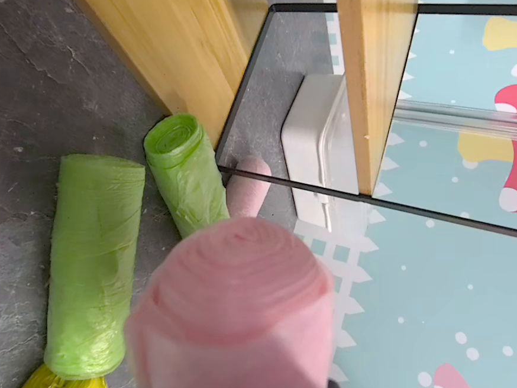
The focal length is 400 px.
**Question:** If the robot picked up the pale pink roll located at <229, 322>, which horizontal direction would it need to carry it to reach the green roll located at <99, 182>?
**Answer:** Left.

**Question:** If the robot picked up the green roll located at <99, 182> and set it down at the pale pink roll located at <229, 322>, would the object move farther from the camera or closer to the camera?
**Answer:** Closer.

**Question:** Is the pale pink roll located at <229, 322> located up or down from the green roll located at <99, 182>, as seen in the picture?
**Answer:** Down.

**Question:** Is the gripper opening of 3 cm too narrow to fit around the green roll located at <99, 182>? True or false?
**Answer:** True.

